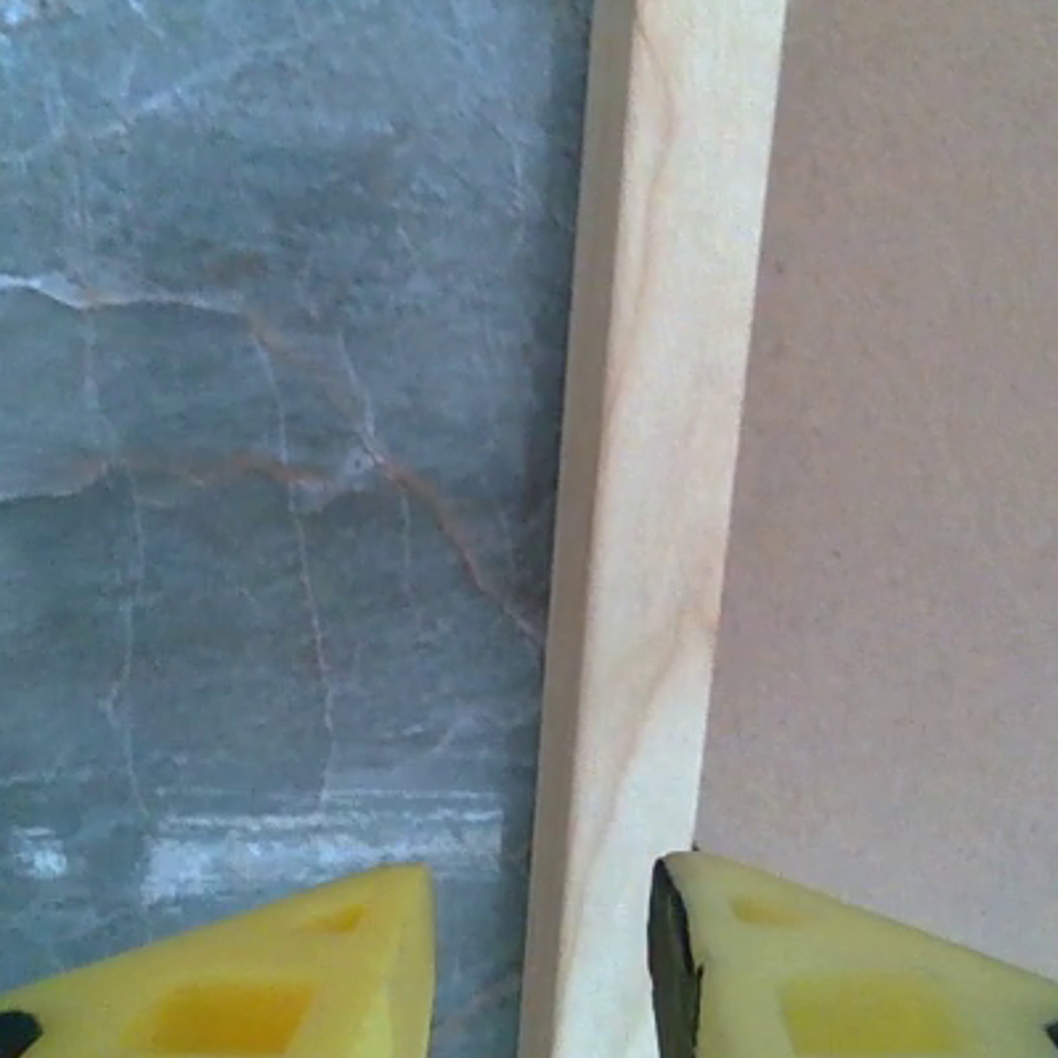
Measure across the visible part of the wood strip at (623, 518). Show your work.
Physical size: about 1.9 cm
Endpoints: (558, 512), (726, 529)
Size in the image = sqrt((726 - 558)^2 + (529 - 512)^2) = 169 px
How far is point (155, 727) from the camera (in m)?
0.12
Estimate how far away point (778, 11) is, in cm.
10.1
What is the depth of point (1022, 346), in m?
0.12
